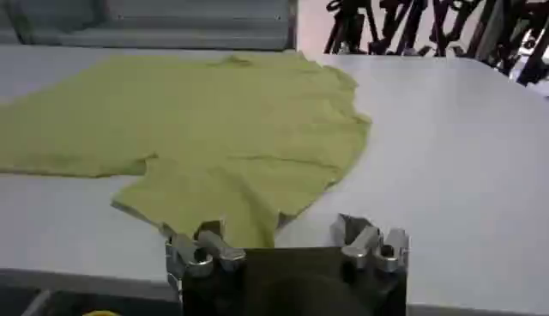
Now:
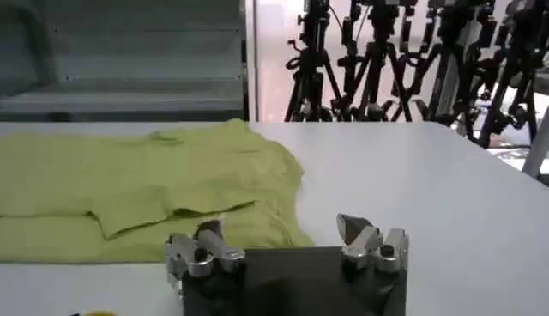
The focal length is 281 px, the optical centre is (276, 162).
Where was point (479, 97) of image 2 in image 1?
[523, 45]
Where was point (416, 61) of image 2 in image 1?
[460, 4]
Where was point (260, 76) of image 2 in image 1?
[300, 18]
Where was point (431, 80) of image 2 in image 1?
[472, 25]
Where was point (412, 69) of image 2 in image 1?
[454, 13]
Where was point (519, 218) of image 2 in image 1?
[524, 121]
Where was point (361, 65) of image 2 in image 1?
[403, 7]
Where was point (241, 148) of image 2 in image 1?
[303, 70]
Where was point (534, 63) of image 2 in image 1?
out of view
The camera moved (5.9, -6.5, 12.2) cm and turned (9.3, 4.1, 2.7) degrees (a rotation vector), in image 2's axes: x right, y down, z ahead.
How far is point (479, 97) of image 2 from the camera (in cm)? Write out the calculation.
In image 1: (523, 45)
Lens distortion: small
With the camera's turn undone = (523, 45) rotated by (-9.3, -4.1, -2.7) degrees = (474, 91)
Shift in y = 91 − 97 = -6 px, too small to triangulate
Depth by eye ≈ 120.5 cm
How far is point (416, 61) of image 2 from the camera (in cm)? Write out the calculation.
In image 1: (460, 4)
Lens distortion: small
With the camera's turn undone = (460, 4) rotated by (-9.3, -4.1, -2.7) degrees = (415, 57)
Shift in y = 57 − 61 = -4 px, too small to triangulate
Depth by eye ≈ 124.9 cm
